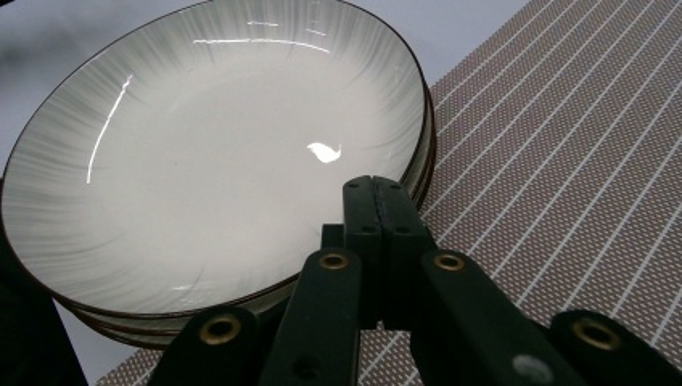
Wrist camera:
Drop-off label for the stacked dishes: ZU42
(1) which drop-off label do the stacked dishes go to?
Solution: The stacked dishes go to ZU42.
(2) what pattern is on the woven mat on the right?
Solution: It has pale parallel stripes running across a fine brown and white weave.
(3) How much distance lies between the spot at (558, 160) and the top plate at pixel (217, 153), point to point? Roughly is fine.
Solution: That's roughly 179 mm.
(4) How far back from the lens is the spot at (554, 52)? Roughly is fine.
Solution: 208 mm from the camera.
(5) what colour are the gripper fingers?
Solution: black
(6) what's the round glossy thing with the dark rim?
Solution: a plate, on top of a stack
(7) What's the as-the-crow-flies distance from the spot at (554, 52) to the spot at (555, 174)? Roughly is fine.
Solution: 93 mm or so.
